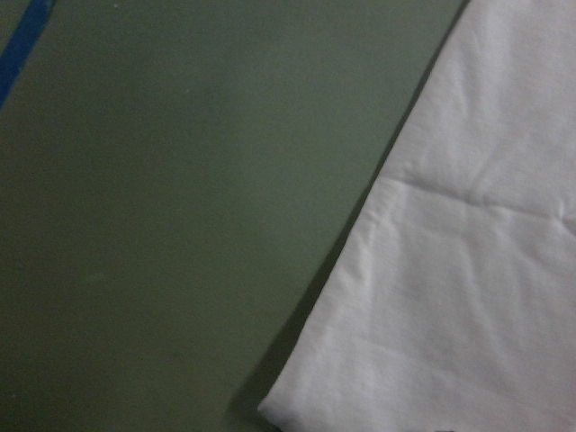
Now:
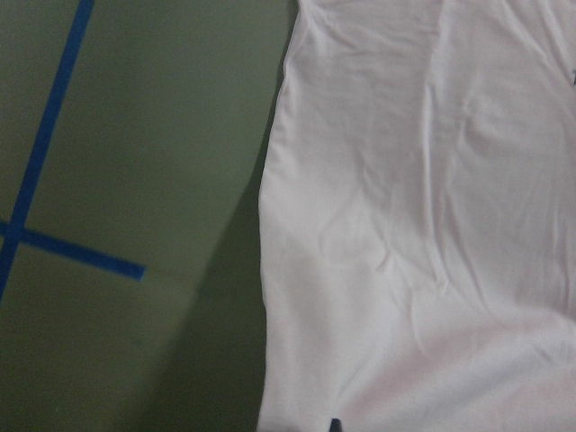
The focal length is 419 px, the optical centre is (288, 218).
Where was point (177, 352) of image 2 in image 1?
out of view
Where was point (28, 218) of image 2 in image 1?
out of view
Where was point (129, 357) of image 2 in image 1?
out of view
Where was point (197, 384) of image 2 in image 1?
out of view
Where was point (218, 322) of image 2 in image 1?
out of view
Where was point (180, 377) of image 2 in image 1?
out of view
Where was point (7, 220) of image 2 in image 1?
out of view
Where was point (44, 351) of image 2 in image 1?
out of view
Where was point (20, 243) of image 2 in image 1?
out of view
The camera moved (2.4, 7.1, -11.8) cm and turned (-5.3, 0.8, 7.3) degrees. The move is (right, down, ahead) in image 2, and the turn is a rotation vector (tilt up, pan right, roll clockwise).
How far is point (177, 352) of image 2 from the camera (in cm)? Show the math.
Match in image 1: out of view, so can't triangulate
Estimated depth ≈ 28.4 cm
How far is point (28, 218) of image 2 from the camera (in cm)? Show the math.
Match in image 1: out of view, so can't triangulate
Estimated depth ≈ 28.2 cm
